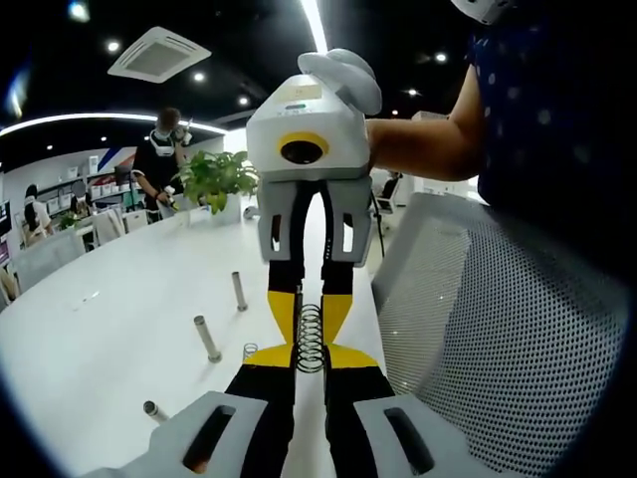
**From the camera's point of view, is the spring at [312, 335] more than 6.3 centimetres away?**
yes

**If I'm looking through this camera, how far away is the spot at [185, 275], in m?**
approximately 0.381 metres

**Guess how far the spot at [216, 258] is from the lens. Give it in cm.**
approximately 46.7 centimetres

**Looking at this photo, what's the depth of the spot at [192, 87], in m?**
approximately 2.358 metres

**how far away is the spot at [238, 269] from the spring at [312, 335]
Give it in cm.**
approximately 30.9 centimetres

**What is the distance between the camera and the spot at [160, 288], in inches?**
approximately 12.7 inches

